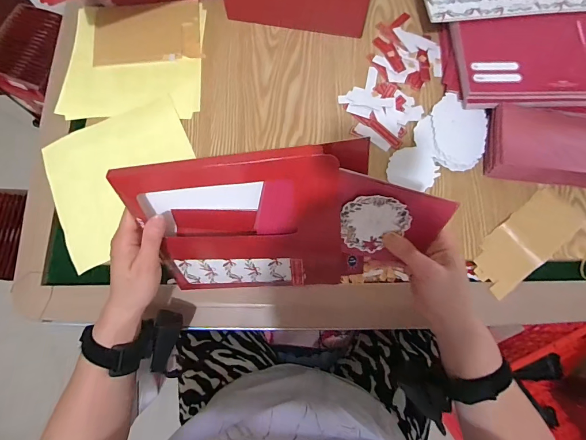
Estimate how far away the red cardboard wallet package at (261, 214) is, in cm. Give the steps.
Opposite edges: (163, 240), (457, 203)
True size ≈ 30.4 cm
Size in pixels = √((457 − 163)² + (240 − 203)²) = 296 px
Focal length ≈ 340 px
Distance = focal length × true size / size in pixels = 340 × 30.4 / 296 = 34.9 cm
